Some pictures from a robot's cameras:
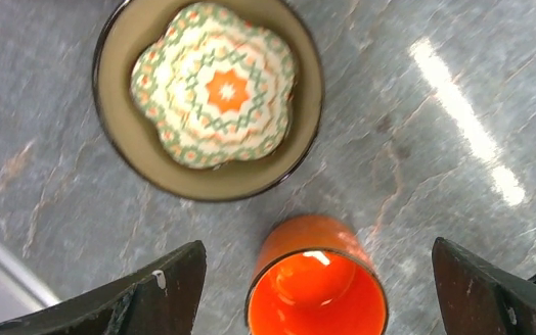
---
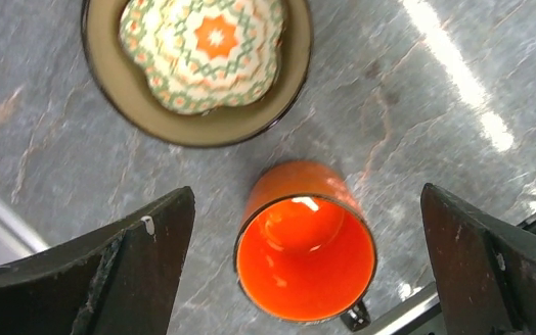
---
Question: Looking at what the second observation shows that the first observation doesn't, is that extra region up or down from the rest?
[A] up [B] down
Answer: [B] down

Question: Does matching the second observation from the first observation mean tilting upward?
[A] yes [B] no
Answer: [B] no

